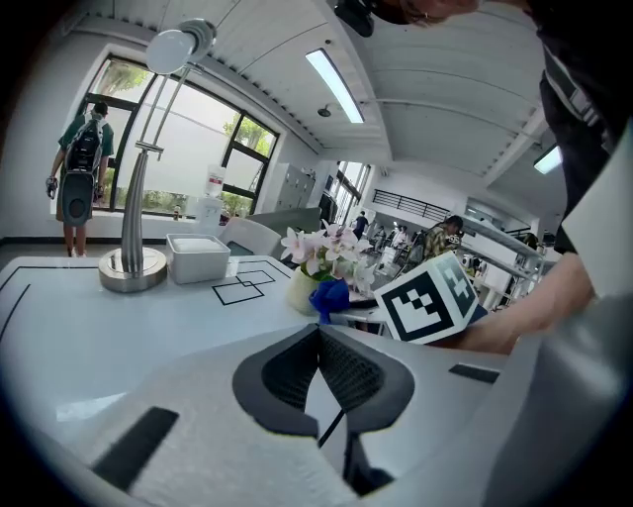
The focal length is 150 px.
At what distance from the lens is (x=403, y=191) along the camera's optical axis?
6.41m

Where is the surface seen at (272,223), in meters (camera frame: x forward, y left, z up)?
(2.599, 0.801, 0.521)

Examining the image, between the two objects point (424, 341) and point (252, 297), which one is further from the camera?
point (252, 297)

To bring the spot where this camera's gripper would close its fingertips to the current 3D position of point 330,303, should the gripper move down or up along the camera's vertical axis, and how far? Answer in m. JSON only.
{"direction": "down", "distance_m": 0.029}

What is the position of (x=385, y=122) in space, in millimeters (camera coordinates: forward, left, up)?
(1711, -1027, 1960)

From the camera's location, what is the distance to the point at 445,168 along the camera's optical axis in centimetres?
216.1

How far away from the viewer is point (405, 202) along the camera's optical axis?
640.1cm

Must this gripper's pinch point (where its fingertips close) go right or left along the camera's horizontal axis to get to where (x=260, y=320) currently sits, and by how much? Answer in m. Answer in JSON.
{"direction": "left", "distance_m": 0.112}

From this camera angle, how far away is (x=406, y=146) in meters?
2.21

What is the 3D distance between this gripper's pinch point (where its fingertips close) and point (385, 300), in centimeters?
7.0

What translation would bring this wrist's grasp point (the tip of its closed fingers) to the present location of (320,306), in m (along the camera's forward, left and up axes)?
(0.122, 0.002, -0.034)

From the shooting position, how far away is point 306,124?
2.59 m

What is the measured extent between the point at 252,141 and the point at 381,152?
2659mm

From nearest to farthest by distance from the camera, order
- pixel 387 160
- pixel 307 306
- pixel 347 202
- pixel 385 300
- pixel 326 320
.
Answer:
pixel 385 300, pixel 326 320, pixel 307 306, pixel 387 160, pixel 347 202

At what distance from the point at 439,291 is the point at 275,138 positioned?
377.4 cm

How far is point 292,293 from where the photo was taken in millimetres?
323

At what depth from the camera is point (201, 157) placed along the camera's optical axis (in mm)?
1917

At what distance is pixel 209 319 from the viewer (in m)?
0.20

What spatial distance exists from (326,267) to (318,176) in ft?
13.79

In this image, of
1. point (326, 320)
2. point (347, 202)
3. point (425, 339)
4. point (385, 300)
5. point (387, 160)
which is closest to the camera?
point (425, 339)

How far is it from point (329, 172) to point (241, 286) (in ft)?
15.13

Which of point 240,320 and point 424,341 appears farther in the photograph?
point 240,320

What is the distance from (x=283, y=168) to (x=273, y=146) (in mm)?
788

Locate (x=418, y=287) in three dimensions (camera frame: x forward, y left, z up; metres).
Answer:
(0.121, -0.094, -0.033)

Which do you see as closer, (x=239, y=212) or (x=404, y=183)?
(x=239, y=212)

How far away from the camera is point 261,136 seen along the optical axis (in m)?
2.52

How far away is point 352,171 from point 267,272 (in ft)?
19.53
